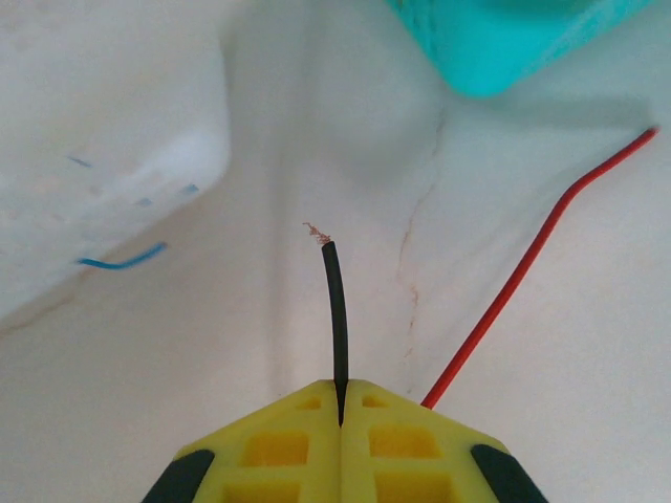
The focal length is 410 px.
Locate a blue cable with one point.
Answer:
(117, 265)

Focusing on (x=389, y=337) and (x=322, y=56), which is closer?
(x=389, y=337)

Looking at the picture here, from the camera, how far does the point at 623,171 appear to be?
0.139m

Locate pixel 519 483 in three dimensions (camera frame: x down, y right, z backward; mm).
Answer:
(31, 25, -55)

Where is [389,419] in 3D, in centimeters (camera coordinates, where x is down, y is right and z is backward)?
(3.0, 0.9, -7.3)

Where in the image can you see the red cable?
(524, 272)

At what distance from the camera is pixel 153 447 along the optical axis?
137mm

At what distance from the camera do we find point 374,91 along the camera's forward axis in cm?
15.3

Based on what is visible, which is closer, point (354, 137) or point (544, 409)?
point (544, 409)

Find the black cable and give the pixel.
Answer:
(337, 314)

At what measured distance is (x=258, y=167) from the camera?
5.96 inches

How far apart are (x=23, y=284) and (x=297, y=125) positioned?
4.48 inches

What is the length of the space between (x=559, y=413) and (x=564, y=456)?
1.3 cm

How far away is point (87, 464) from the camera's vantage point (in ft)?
0.452

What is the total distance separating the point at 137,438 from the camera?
0.452 feet

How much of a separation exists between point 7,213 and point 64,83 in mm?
54

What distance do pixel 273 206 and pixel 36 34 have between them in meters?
0.122

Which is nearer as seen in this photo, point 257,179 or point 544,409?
point 544,409

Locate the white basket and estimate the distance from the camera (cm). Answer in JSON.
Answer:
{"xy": [105, 137], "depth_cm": 15.3}

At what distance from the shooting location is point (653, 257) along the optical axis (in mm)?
133

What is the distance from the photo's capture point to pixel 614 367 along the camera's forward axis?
0.128 m
